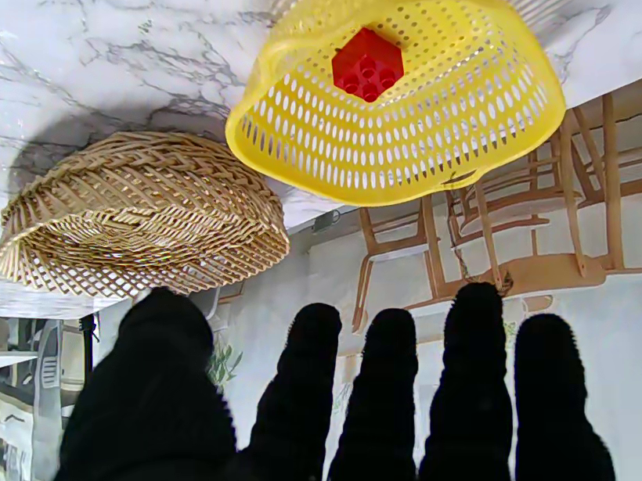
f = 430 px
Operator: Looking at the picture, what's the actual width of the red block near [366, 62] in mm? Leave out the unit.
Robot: 38
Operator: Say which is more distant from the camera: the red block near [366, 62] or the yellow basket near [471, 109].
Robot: yellow basket
